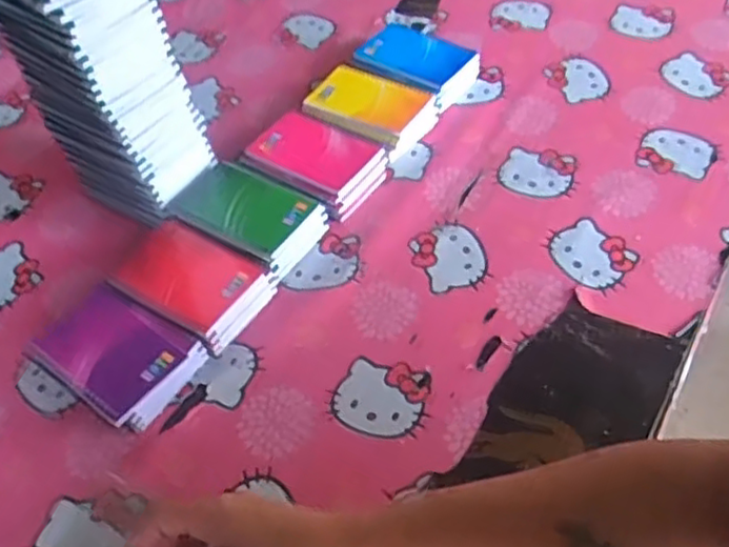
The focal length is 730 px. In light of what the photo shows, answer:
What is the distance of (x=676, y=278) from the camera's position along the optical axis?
69.7cm

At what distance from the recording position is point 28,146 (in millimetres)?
919

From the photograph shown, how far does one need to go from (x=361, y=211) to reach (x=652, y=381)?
1.121ft

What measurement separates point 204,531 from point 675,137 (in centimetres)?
67.3

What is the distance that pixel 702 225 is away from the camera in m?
0.737

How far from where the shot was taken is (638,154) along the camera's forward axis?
0.812m

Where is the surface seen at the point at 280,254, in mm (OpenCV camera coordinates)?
(-82, -19, 718)

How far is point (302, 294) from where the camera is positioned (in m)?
0.729

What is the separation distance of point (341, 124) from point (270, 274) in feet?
0.720

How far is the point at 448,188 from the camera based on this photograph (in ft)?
2.618

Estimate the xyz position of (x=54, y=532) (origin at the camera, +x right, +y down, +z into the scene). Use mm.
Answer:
(-248, 208, 600)

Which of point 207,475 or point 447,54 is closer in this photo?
point 207,475

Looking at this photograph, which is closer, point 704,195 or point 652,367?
point 652,367

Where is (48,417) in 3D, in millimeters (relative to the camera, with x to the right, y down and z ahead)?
(-283, 129, 672)

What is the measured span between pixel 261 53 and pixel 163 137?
0.309 metres

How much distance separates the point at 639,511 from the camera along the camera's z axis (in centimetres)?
39.5

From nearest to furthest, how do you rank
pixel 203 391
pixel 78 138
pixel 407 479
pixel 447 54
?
pixel 407 479, pixel 203 391, pixel 78 138, pixel 447 54

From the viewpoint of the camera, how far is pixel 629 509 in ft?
1.303

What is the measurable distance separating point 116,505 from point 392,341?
27.2 centimetres

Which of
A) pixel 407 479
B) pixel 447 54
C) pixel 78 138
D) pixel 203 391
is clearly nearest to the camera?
pixel 407 479

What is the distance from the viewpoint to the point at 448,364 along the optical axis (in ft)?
2.170

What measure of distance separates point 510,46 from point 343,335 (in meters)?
0.488

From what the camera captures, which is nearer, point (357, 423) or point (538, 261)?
point (357, 423)
